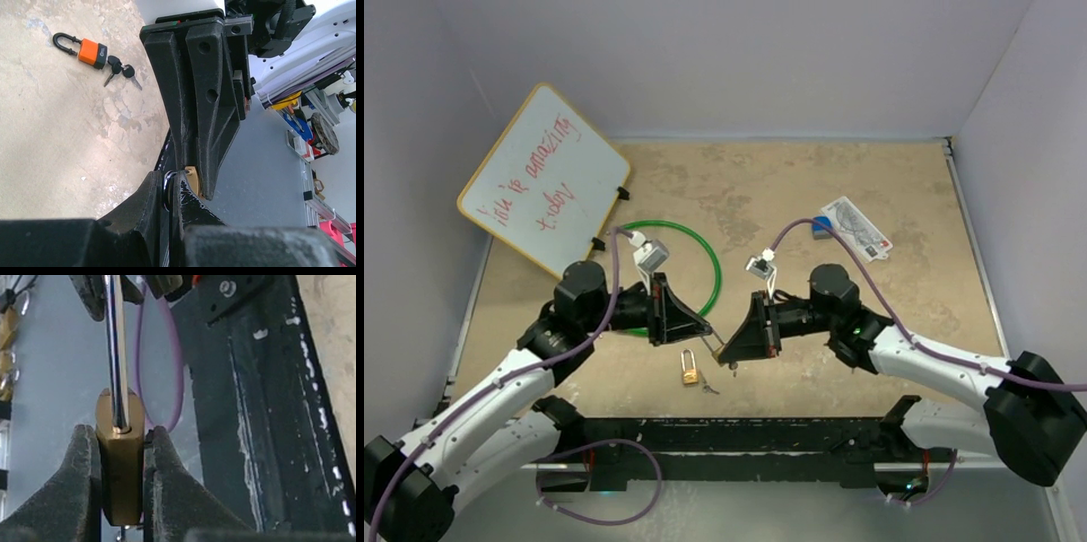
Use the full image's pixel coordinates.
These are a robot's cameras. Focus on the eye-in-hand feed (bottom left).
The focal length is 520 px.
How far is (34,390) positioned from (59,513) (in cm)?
65.5

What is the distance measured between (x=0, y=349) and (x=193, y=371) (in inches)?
19.55

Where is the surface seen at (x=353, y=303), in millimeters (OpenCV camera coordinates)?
(108, -66, 332)

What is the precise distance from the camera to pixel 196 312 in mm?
450

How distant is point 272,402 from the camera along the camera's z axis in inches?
14.38

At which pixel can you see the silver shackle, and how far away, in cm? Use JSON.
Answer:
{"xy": [112, 325], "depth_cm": 11.6}

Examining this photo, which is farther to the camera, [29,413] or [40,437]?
[29,413]

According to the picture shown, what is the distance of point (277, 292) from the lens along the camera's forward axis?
0.38 metres

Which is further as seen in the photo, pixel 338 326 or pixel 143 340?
pixel 143 340

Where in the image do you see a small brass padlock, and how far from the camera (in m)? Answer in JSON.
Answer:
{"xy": [121, 469], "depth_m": 0.107}

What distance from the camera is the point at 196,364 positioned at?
43.6 centimetres

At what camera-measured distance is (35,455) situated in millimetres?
661

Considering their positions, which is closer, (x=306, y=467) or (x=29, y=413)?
(x=306, y=467)

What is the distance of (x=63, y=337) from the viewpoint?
671 mm

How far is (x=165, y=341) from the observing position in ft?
1.57

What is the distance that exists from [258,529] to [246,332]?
145mm

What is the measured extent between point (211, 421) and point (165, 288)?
292 millimetres

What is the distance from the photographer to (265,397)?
0.37 m

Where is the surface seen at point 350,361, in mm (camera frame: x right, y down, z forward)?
(104, -29, 326)
